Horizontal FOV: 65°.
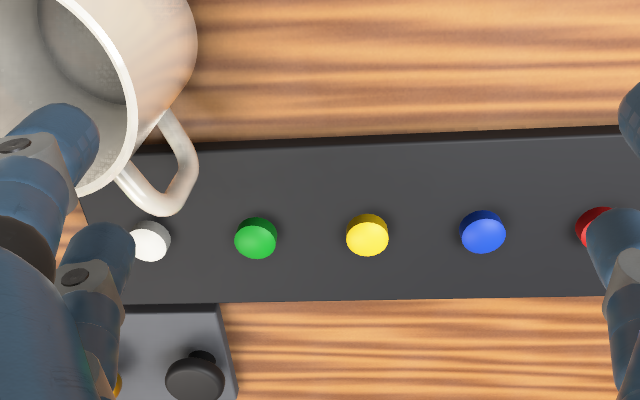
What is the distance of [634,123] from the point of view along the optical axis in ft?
0.365

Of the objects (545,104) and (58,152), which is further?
(545,104)

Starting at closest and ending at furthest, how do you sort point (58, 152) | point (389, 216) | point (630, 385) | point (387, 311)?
point (630, 385)
point (58, 152)
point (389, 216)
point (387, 311)

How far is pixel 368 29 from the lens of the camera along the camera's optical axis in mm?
263

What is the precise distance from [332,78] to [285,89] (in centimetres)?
2.7

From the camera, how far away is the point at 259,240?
307 mm

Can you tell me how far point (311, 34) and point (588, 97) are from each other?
0.516ft

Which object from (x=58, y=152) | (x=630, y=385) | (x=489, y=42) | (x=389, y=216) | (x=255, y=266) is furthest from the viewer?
(x=255, y=266)

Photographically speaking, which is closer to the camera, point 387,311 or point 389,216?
point 389,216

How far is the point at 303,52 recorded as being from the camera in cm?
27.1

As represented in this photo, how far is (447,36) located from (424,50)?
1.3 cm

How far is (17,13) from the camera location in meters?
0.244

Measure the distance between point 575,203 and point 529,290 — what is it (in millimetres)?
70

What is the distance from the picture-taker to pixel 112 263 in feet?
0.442

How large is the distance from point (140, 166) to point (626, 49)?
0.909 ft

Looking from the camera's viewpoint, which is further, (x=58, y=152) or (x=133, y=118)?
(x=133, y=118)

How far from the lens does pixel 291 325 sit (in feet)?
1.248

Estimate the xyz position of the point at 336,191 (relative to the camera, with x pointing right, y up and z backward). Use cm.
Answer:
(1.0, 0.5, -30.0)

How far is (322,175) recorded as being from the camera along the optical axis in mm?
294

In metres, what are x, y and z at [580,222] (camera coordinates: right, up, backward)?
(0.156, -0.014, -0.299)

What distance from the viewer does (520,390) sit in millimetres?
408

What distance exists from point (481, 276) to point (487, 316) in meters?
0.054

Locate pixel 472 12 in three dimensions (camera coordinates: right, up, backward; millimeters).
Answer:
(78, 96, -256)
